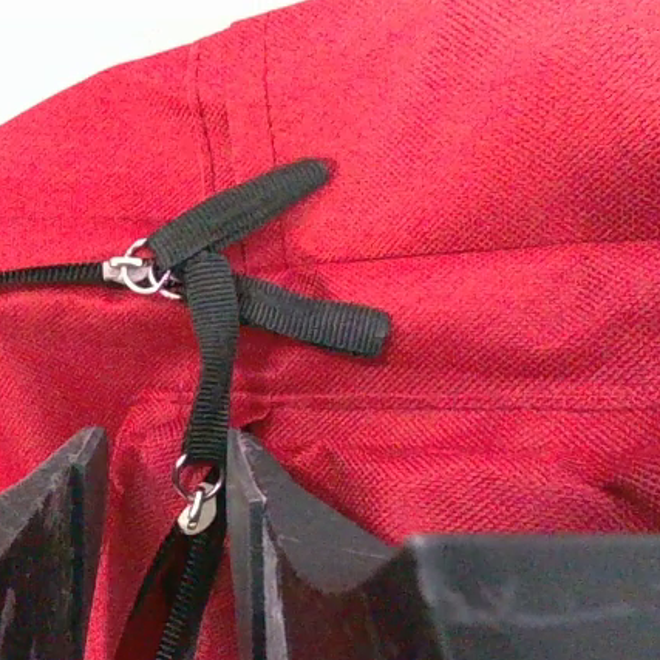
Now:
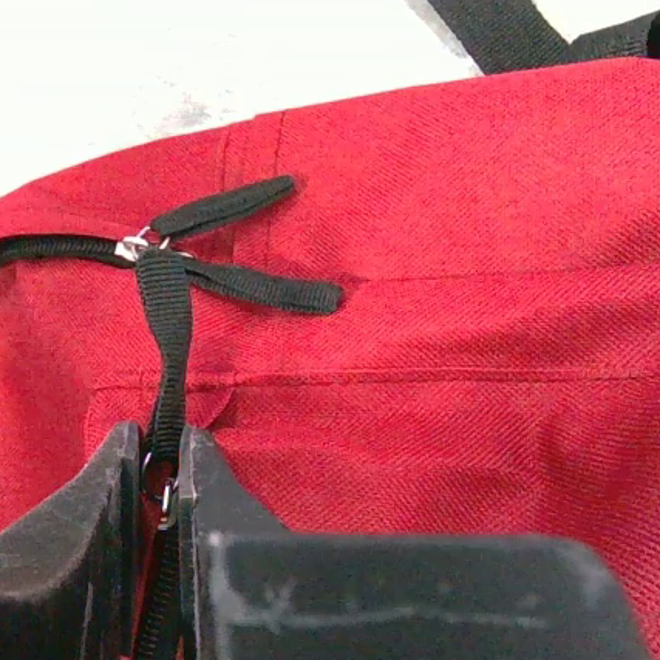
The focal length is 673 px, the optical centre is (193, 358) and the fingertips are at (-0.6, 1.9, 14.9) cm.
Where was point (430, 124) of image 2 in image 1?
[473, 16]
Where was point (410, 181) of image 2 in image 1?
[448, 113]
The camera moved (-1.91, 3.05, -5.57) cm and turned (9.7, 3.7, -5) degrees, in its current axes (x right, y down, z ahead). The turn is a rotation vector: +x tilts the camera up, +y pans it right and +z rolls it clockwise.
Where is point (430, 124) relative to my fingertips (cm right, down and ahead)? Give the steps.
Same point in image 1: (473, 16)
Lens distortion: small
Corrected for the turn = (473, 16) rotated by (-9.7, -3.7, 5) degrees = (429, 176)
Shift in y = 176 - 124 = 52 px
Pixels from centre = 176 - 358 = -182 px
Depth = (focal length × move down - pixels from centre × move ahead) / shift = (673 × 3.05 - (-182) × (-5.57)) / 52 = (2052.65 - 1013.74) / 52 = 1038.91 / 52 = 20.0 cm
Right of the camera = (x - centre x) × depth / focal length = (430 - 193) × 20.0 / 673 = 7.0 cm
Down from the camera = (y - centre y) × depth / focal length = (124 - 358) × 20.0 / 673 = -7.0 cm
From the fingertips = (right, down, depth) - fingertips = (7.0, -7.0, 20.0) - (-0.6, 1.9, 14.9) = (7.6, -8.9, 5.1) cm
Would closing now pinch that exact spot? no
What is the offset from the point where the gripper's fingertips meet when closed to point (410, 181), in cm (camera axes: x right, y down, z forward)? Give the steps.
Same point in image 1: (448, 113)
Lens distortion: small
Corrected for the turn = (448, 113) rotated by (-9.7, -3.7, 5) degrees = (404, 259)
Shift in y = 259 - 181 = 78 px
Pixels from centre = 259 - 358 = -99 px
Depth = (focal length × move down - pixels from centre × move ahead) / shift = (673 × 3.05 - (-99) × (-5.57)) / 78 = (2052.65 - 551.43) / 78 = 1501.22 / 78 = 19.2 cm
Right of the camera = (x - centre x) × depth / focal length = (410 - 193) × 19.2 / 673 = 6.2 cm
Down from the camera = (y - centre y) × depth / focal length = (181 - 358) × 19.2 / 673 = -5.0 cm
From the fingertips = (right, down, depth) - fingertips = (6.2, -5.0, 19.2) - (-0.6, 1.9, 14.9) = (6.8, -6.9, 4.3) cm
Would closing now pinch that exact spot? no
